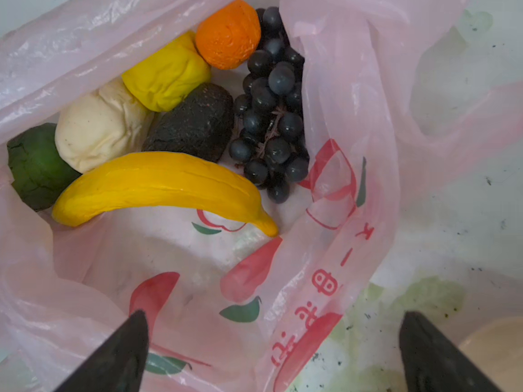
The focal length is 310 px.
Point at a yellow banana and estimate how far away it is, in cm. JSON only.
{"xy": [158, 183], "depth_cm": 18.7}
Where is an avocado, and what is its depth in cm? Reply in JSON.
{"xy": [192, 126], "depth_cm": 22.5}
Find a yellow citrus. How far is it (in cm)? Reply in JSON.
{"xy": [165, 73], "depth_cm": 23.6}
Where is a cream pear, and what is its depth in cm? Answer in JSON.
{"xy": [100, 131], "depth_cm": 22.5}
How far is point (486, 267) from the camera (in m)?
0.219
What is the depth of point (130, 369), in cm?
8.0
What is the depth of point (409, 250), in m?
0.229
